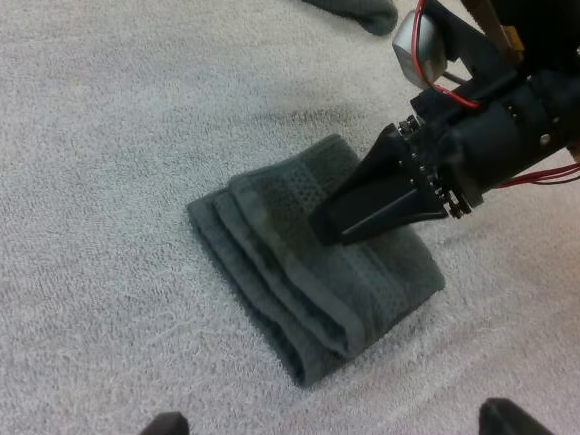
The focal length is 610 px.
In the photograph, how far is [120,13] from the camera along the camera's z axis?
0.423 meters

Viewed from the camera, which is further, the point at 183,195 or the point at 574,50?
the point at 183,195

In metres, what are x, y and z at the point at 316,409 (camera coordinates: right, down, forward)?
(0.015, 0.111, 0.352)

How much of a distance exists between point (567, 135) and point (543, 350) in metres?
0.228

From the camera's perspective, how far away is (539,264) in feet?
1.639

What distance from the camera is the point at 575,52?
0.885ft

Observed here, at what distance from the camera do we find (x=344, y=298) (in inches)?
14.93

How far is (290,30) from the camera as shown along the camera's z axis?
0.494 meters

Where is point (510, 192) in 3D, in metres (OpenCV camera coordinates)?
(0.191, -0.022, 0.527)

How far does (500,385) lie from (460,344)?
3.9cm

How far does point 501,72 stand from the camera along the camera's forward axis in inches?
11.51

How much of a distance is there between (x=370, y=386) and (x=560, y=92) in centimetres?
20.2

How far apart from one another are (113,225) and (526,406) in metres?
0.304

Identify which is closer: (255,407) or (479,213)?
(255,407)

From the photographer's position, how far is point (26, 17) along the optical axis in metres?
0.388

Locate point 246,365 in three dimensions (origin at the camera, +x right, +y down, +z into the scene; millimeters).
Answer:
(-25, 84, 346)

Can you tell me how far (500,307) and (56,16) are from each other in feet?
1.214

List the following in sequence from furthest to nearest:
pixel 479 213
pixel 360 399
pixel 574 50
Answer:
pixel 479 213 → pixel 360 399 → pixel 574 50

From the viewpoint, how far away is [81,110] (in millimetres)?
375

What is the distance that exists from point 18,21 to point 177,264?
0.599ft

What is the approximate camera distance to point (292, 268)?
1.226 feet

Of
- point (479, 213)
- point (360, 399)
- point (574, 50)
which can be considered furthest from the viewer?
point (479, 213)

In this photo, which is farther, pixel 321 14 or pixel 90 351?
pixel 321 14
